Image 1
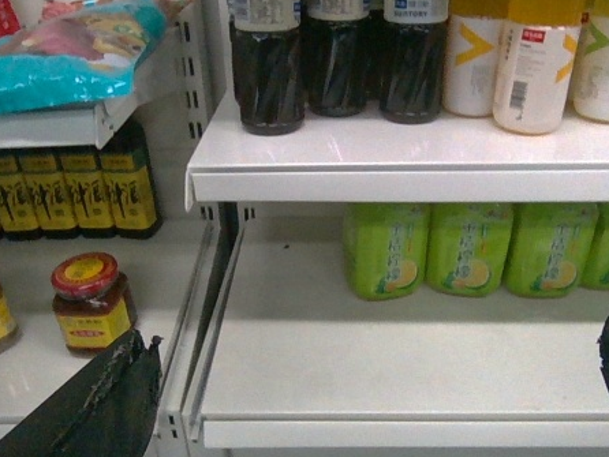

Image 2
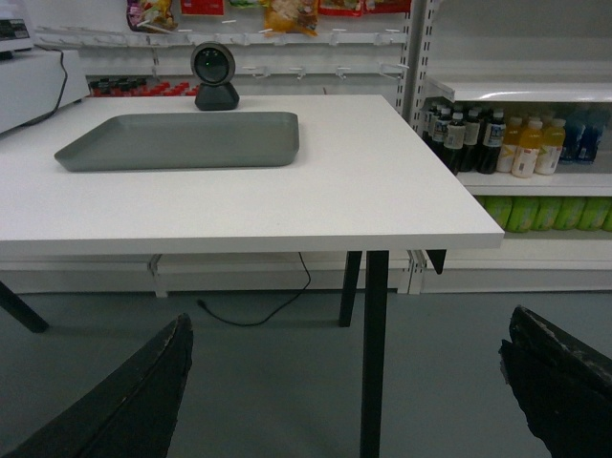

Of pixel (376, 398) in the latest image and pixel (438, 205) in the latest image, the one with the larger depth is pixel (376, 398) in the latest image.
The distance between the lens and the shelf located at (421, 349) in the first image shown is 66.1 centimeters.
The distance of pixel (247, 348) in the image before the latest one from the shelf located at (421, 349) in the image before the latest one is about 21.0 centimeters.
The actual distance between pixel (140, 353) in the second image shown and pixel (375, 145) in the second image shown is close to 61.3 centimeters.
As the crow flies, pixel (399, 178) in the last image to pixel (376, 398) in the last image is 46.3 centimeters.
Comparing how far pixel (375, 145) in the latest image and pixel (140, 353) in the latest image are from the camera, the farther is pixel (375, 145) in the latest image.
